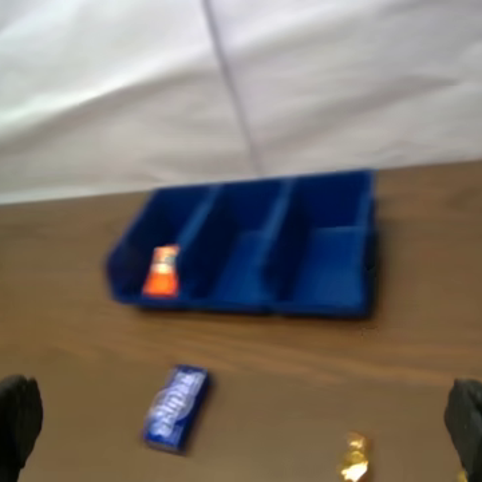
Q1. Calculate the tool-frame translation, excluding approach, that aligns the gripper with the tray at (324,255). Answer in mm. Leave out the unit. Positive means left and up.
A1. -83, -183

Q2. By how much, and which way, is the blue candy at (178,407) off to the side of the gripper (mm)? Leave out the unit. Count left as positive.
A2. +67

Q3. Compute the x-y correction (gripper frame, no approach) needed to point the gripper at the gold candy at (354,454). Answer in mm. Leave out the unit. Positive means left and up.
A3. -78, -226

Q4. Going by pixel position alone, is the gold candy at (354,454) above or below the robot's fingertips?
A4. Below.

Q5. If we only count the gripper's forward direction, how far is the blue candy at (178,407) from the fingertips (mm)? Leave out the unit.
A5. 204

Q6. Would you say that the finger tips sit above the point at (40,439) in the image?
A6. Yes.

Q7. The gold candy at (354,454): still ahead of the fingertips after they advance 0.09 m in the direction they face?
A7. Yes.

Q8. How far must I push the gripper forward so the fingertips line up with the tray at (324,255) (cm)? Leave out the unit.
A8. 38

